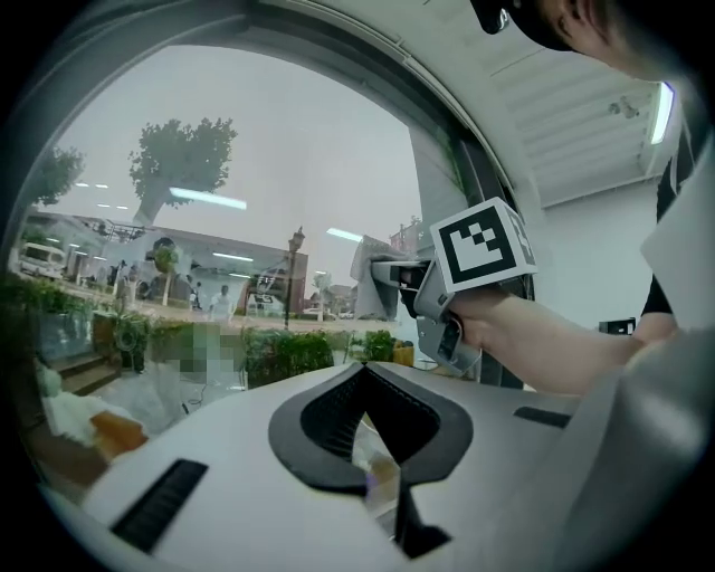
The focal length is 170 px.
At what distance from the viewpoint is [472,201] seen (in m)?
0.871

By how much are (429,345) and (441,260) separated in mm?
97

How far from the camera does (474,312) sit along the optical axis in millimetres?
140

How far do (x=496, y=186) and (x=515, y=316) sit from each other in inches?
44.43

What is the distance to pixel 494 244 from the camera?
110mm

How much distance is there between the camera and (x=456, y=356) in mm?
162

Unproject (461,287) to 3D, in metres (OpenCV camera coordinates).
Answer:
(0.085, 0.004, 0.129)

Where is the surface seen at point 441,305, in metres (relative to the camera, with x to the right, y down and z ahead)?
(0.077, 0.022, 0.148)

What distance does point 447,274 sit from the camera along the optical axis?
138mm

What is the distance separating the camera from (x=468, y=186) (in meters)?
0.891

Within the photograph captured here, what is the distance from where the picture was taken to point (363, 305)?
245 millimetres

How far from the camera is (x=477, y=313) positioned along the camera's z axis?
0.138 metres

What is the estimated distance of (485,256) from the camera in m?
0.115

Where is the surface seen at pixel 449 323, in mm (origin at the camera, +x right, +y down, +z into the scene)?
(94, 43, 162)

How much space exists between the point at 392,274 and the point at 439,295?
78 mm
